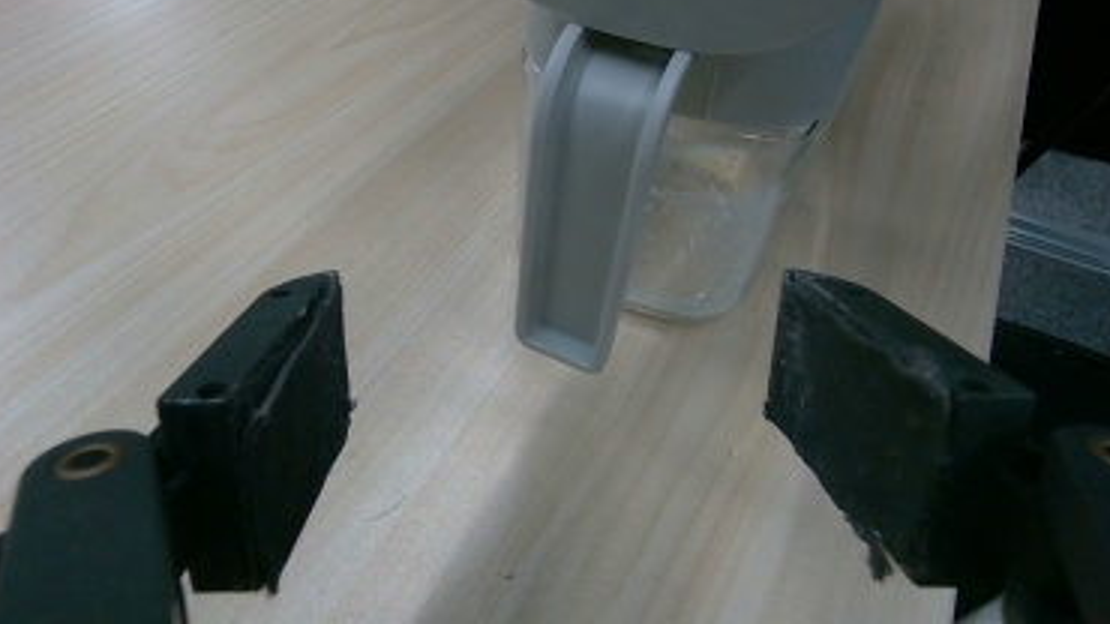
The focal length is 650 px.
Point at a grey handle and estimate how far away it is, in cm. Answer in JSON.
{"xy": [613, 76], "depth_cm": 11.1}
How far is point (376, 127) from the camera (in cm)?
24.4
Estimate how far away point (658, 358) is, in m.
0.176
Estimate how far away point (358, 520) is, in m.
0.147
